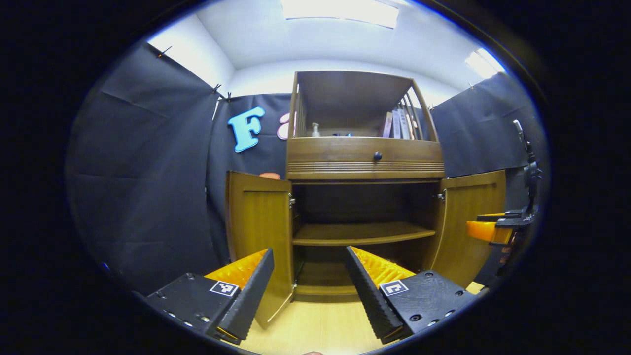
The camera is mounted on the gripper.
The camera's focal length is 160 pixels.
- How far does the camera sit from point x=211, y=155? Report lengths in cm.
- It's 79.3 cm away.
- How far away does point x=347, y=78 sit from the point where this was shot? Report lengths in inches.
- Roughly 22.4 in from the viewpoint.
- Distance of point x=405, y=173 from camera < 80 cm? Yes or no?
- Yes
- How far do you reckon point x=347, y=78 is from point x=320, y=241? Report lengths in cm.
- Best guess: 75.4 cm.
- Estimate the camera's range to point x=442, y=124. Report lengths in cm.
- It's about 85.6 cm away.
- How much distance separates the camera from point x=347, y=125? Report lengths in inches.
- It's roughly 33.4 in from the lens.
